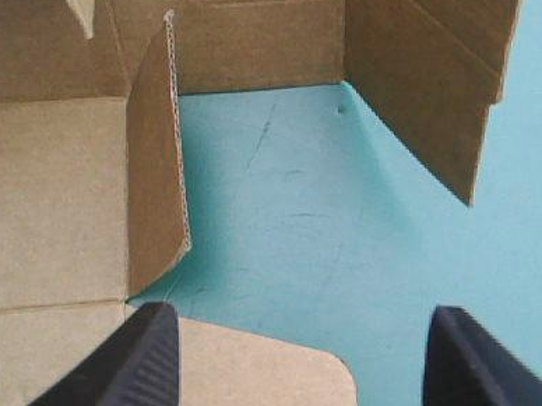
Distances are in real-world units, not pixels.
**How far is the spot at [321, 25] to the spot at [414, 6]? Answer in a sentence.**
The estimated distance from the spot at [414, 6] to the spot at [321, 25] is 6.6cm.

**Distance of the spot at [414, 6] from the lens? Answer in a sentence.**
Looking through the camera, the spot at [414, 6] is about 25.5cm away.

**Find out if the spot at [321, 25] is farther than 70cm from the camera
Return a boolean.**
false

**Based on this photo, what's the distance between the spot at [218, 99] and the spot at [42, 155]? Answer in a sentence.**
The spot at [42, 155] lies at a distance from the spot at [218, 99] of about 8.6cm.

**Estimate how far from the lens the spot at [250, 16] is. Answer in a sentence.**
In this image, the depth of the spot at [250, 16] is roughly 30.6cm.

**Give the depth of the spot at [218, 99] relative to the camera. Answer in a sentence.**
The estimated depth of the spot at [218, 99] from the camera is 33.7cm.

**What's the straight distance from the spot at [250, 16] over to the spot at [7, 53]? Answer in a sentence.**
The distance from the spot at [250, 16] to the spot at [7, 53] is 11.0cm.

